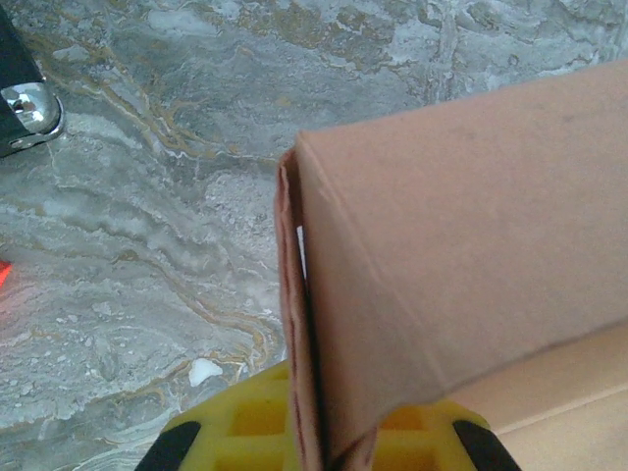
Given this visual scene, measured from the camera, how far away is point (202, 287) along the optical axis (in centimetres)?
25.1

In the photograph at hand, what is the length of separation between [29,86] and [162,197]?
9.3 centimetres

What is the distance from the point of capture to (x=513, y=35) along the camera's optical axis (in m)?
0.35

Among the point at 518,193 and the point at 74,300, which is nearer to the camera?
the point at 518,193

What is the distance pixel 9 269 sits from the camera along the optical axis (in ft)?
0.67

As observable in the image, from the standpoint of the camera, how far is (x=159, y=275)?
23.9 cm

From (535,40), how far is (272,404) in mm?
428

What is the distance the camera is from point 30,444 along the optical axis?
0.713 feet

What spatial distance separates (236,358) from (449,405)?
0.731ft

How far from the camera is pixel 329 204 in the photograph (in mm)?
74

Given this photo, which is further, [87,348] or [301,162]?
[87,348]

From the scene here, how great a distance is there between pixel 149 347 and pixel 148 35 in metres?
0.19

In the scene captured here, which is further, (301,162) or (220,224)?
(220,224)

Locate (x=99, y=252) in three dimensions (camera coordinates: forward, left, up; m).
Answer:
(0.223, 0.128, -0.010)

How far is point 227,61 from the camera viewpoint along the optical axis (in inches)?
9.57

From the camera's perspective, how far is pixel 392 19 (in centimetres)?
29.4

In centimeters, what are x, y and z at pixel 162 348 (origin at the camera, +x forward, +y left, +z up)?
(24.4, 10.0, -7.2)

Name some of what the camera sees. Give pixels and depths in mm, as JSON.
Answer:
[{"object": "box", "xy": [461, 246], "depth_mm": 64}]
